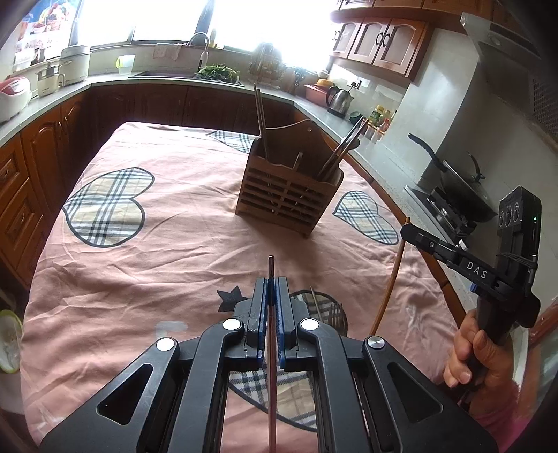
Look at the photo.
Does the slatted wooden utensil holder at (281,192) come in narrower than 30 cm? Yes
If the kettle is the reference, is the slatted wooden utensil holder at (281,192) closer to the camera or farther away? closer
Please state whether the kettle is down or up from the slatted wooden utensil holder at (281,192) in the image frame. up
